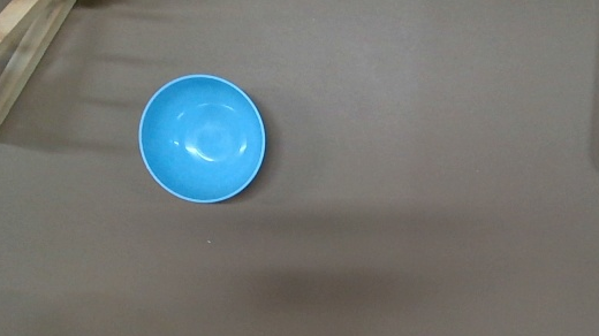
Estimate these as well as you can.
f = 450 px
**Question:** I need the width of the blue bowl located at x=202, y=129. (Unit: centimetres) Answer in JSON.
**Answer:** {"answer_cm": 13.2}

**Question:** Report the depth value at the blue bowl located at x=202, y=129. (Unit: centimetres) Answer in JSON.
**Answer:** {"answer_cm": 50.8}

